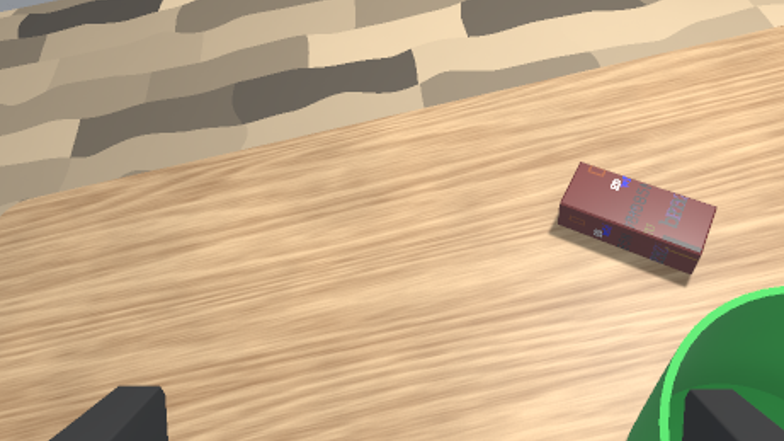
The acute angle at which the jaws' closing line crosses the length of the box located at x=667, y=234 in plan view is 29 deg.
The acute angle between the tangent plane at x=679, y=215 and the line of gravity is 90 deg.
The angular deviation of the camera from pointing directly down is 33 deg.
